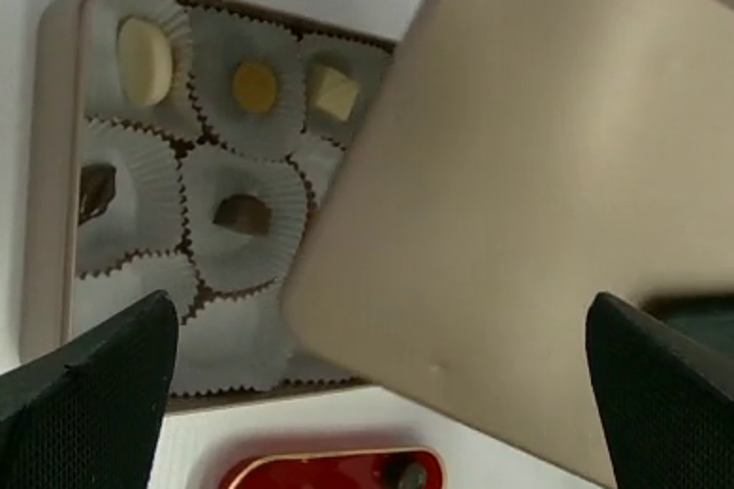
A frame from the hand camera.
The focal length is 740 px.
How far off are the gripper fingertips from the crinkled white paper cup at 198,172? No need to be exact.
around 0.23 meters
